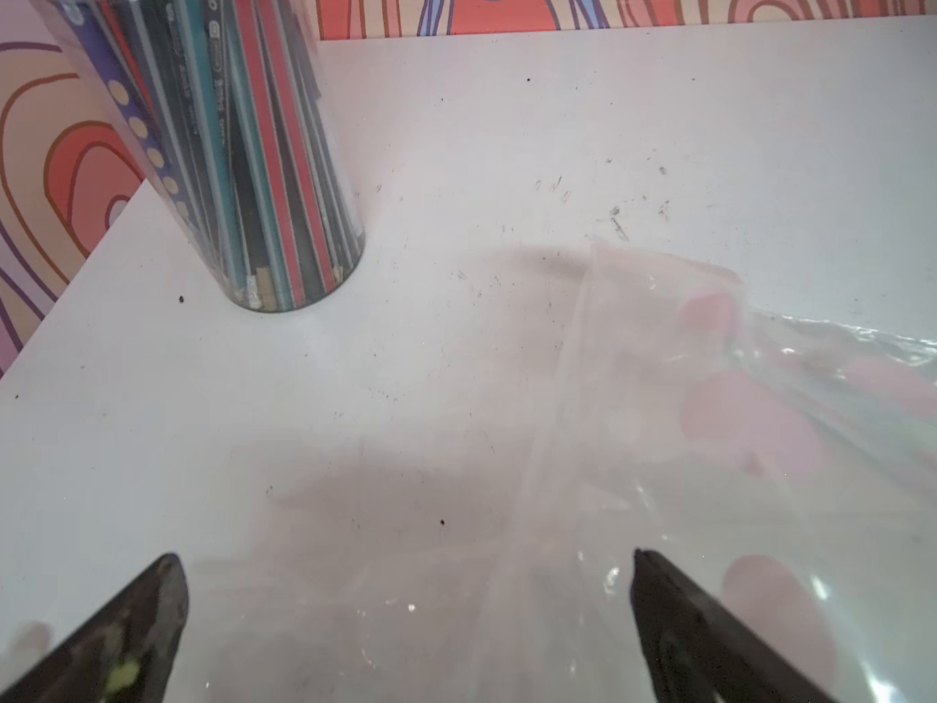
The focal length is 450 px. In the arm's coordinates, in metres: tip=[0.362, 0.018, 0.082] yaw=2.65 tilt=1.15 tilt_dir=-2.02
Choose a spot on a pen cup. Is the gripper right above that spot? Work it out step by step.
Pen cup: at (171, 9)
Going straight down, the gripper lands at: (426, 630)
Gap right in the image ≈ -0.060 m
Gap up in the image ≈ 0.125 m
Image right, in the arm's axes = (cos(yaw), sin(yaw)) = (cos(2.65), sin(2.65)) = (-0.882, 0.472)
Image up, in the arm's axes = (-sin(yaw), cos(yaw)) = (-0.472, -0.882)
Move = gap right × image right + gap up × image up = -0.060 × (-0.882, 0.472) + 0.125 × (-0.472, -0.882) = (-0.006, -0.139) m
Goal = tip + move = (0.362, 0.018) + (-0.006, -0.139) = (0.356, -0.121) m
Distance to move = √((-0.006)² + (-0.139)²) = 0.139 m
Lined up (within 0.02 m)? 0.139 ≥ 0.02, so no
